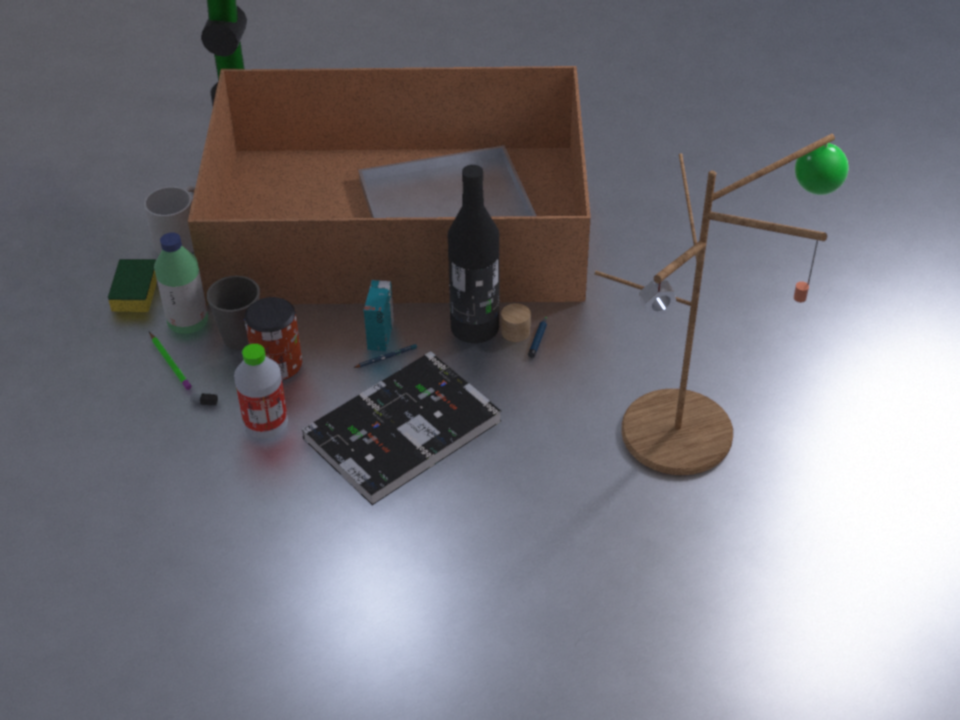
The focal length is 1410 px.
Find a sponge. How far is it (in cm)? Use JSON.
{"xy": [133, 285], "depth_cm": 220.9}
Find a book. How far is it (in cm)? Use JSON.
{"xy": [401, 427], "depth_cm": 200.7}
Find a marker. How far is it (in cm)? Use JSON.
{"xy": [537, 338], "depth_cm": 214.6}
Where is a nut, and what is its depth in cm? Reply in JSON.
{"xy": [653, 301], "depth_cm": 170.2}
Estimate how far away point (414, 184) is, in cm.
242.2
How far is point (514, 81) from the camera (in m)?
2.396
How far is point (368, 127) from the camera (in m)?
2.462
